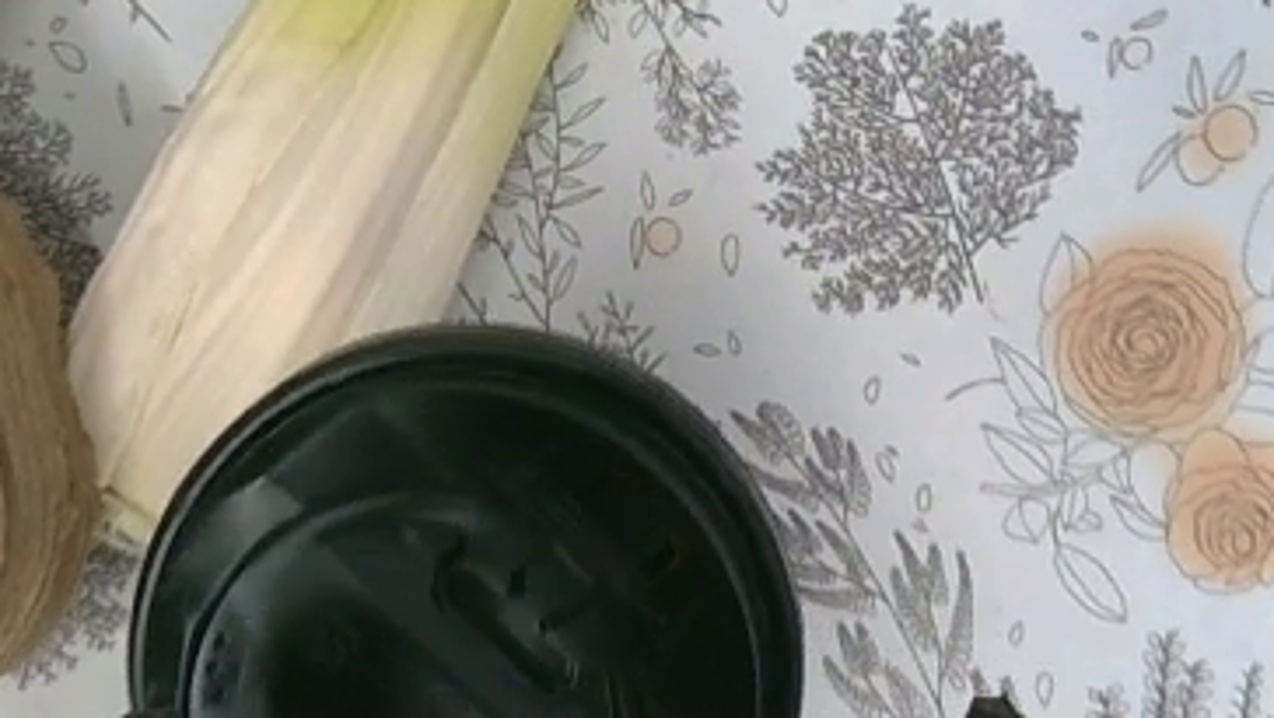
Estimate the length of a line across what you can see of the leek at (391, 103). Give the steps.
Physical size: about 5.2 cm
Edges: (243, 24), (505, 164)
Size in the image = sqrt((505 - 243)^2 + (164 - 24)^2) = 297 px
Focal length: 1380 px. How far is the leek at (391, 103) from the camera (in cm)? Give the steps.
Depth = focal length * physical size / size in the image = 1380 * 5.2 / 297 = 24.2 cm
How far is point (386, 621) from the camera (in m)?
0.174
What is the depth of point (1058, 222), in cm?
27.5
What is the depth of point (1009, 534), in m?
0.284
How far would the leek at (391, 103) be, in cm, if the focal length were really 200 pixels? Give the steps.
Depth = focal length * physical size / size in the image = 200 * 5.2 / 297 = 3.5 cm
